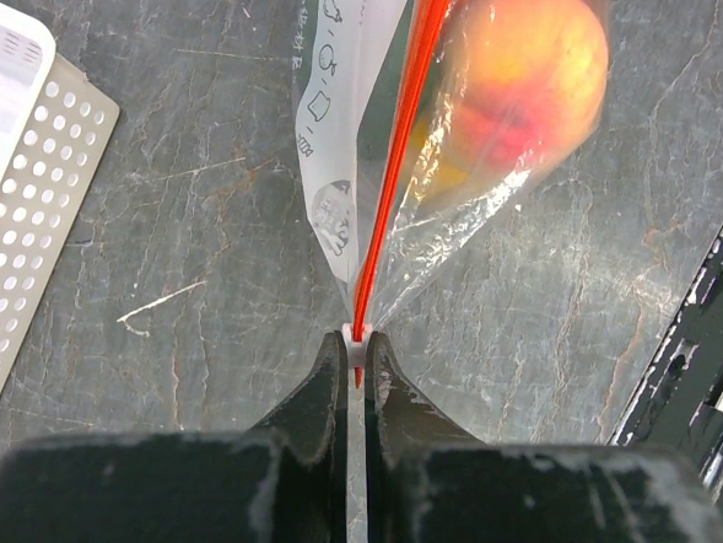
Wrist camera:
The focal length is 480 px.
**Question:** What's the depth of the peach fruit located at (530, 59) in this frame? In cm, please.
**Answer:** approximately 18.9 centimeters

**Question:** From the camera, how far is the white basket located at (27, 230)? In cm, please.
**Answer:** approximately 29.3 centimeters

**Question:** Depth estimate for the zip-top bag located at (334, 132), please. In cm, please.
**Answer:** approximately 16.6 centimeters

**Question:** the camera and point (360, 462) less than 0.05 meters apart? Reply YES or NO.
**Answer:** NO

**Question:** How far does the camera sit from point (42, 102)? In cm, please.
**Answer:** approximately 26.3 centimeters

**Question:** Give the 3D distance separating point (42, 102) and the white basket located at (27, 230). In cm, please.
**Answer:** approximately 7.9 centimeters

